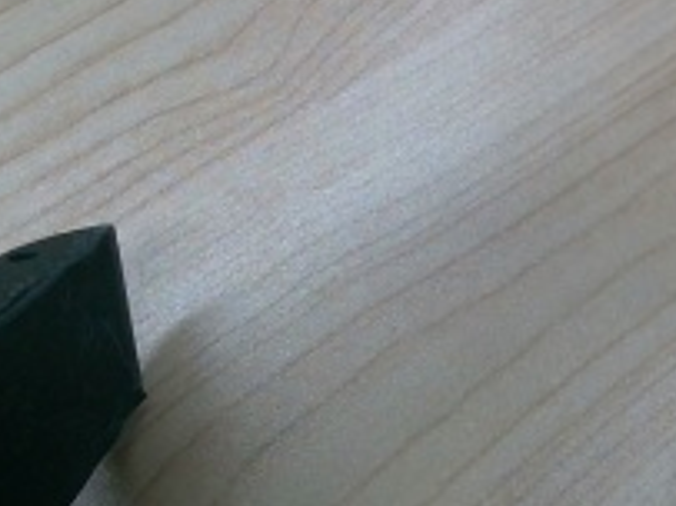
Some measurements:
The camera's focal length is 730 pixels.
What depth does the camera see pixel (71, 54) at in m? roughly 0.126 metres
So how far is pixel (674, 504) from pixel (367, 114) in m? roughly 0.072 metres
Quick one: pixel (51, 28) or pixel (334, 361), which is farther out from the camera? pixel (51, 28)
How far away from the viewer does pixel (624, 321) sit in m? roughly 0.098 metres
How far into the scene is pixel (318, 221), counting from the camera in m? roughly 0.109 metres
